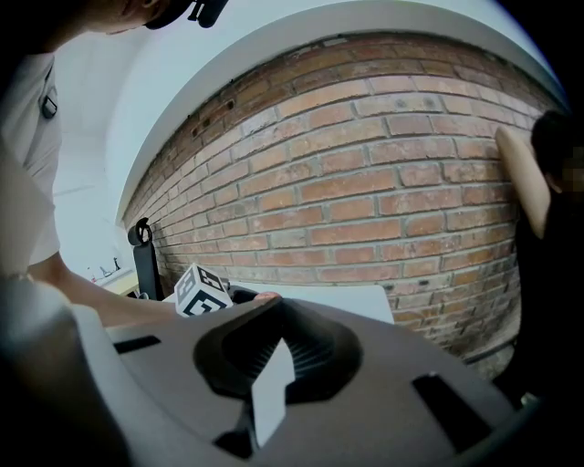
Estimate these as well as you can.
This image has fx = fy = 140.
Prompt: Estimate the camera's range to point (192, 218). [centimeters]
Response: Its depth is about 51.9 centimeters.

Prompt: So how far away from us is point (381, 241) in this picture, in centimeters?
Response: Point (381, 241) sits about 30.0 centimeters away.

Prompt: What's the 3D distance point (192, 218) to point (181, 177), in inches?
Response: About 7.5 inches, straight-line.

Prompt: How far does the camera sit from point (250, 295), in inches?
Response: Roughly 12.0 inches from the viewpoint.

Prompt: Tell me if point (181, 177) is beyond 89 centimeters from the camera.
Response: No.

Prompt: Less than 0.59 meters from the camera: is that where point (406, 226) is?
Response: Yes.

